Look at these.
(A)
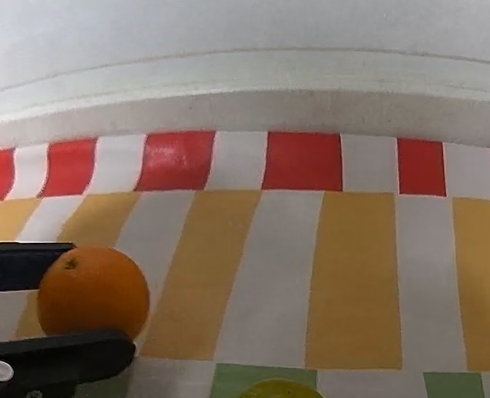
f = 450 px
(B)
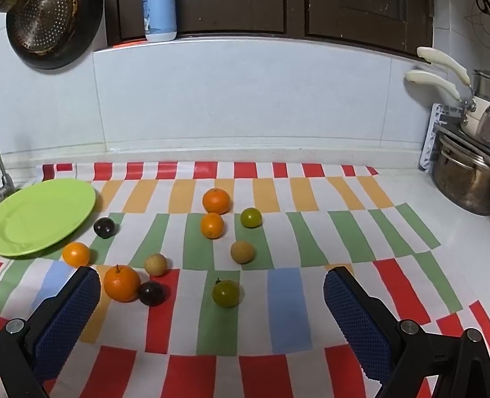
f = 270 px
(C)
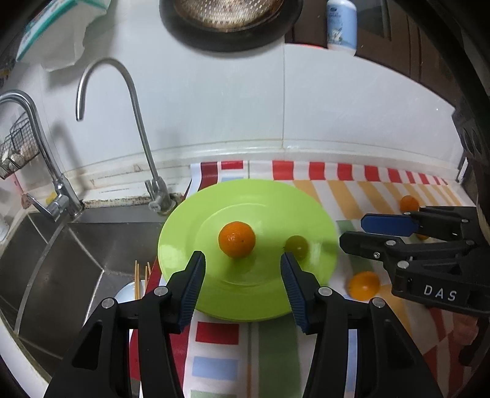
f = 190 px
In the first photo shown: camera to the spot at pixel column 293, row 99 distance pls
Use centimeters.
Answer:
25.6cm from the camera.
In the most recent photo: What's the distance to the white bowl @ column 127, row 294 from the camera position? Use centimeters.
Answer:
The depth is 19.0cm.
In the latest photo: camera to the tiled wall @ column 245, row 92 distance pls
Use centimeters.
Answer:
27.9cm or so.
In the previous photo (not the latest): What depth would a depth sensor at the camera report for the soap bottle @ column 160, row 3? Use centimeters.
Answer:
The soap bottle @ column 160, row 3 sits about 37.1cm away.
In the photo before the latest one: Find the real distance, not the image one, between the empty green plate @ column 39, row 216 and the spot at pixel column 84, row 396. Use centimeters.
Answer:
About 32.5cm, straight-line.
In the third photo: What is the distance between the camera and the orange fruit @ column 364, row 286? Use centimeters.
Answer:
Roughly 14.9cm from the viewpoint.
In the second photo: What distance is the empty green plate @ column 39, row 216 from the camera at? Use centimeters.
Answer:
That's 36.3cm.
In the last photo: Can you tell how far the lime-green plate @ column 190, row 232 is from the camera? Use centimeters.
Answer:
The depth is 24.1cm.
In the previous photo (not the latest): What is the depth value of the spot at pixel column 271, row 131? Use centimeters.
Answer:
52.1cm or so.
